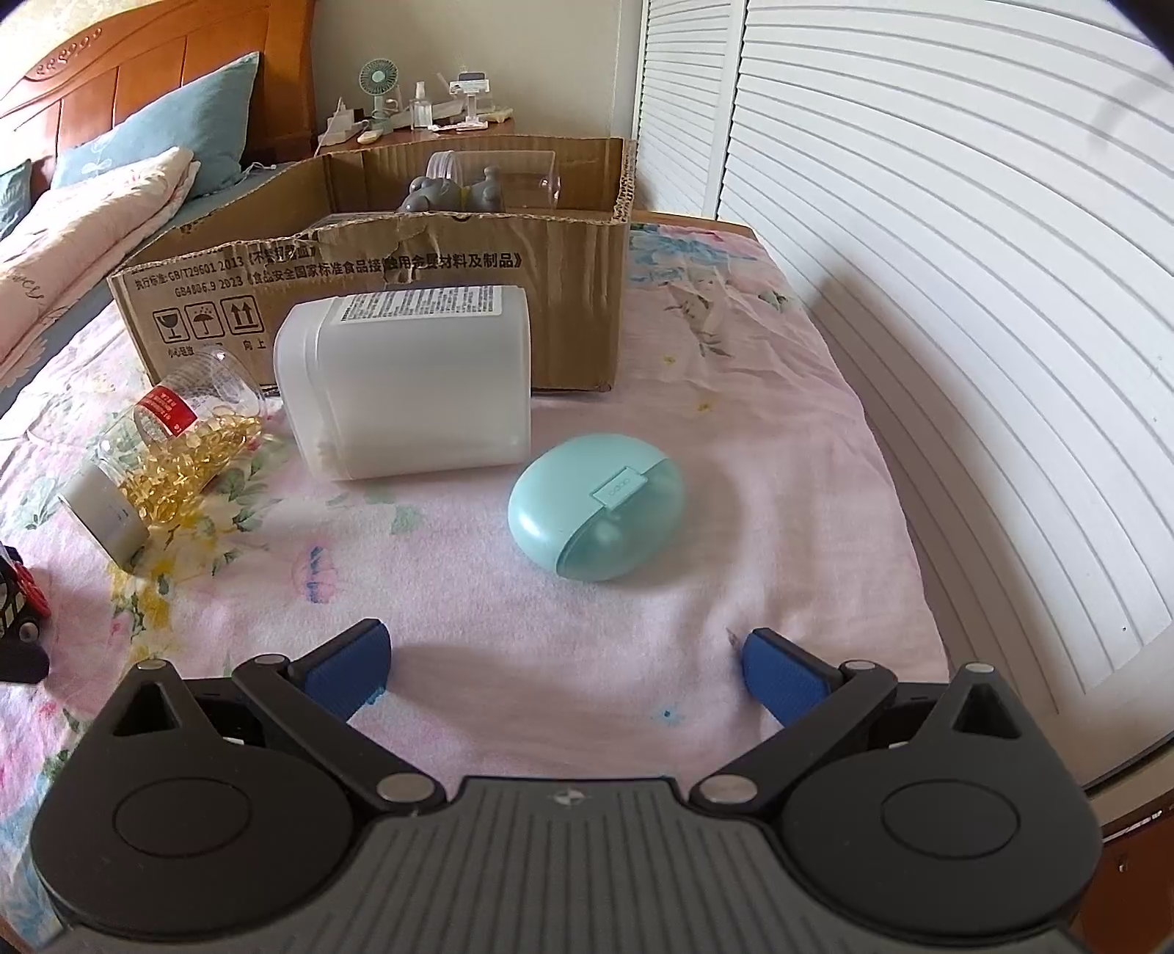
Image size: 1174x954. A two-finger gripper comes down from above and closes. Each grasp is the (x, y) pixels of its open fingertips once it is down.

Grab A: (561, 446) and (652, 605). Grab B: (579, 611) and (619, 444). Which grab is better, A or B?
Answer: B

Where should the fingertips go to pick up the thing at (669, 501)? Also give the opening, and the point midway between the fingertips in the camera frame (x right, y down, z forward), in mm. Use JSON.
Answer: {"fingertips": [[494, 580], [676, 458]], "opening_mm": 81, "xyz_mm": [8, 3, 178]}

